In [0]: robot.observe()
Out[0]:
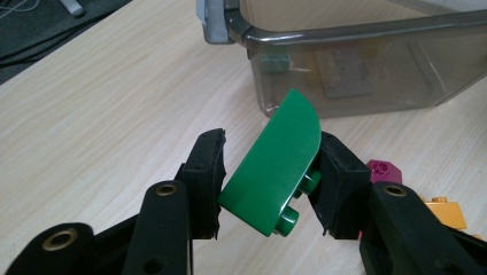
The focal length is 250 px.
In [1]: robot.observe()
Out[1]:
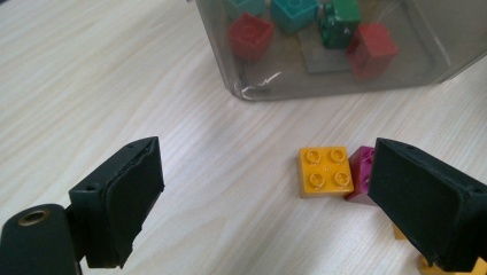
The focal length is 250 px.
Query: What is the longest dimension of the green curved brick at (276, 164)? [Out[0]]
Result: That's around 47 mm.
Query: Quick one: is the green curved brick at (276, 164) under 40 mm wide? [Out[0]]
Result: Yes.
